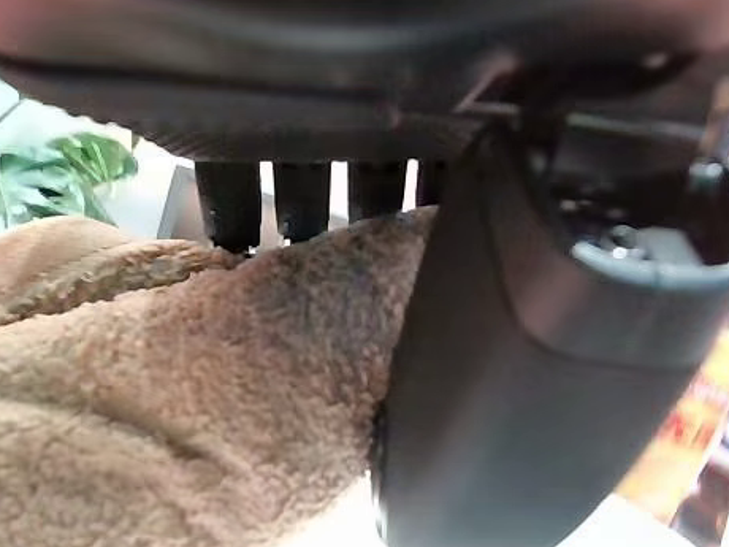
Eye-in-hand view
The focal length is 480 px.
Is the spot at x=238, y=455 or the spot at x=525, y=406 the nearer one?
the spot at x=525, y=406
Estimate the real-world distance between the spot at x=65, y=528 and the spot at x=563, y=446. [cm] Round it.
roughly 8 centimetres
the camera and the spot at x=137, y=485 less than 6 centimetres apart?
no
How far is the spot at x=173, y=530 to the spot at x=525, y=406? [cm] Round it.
roughly 6 centimetres
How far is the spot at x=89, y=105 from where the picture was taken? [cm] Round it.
roughly 6 centimetres
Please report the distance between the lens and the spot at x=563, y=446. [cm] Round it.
roughly 7 centimetres
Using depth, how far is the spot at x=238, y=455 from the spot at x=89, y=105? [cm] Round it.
roughly 6 centimetres
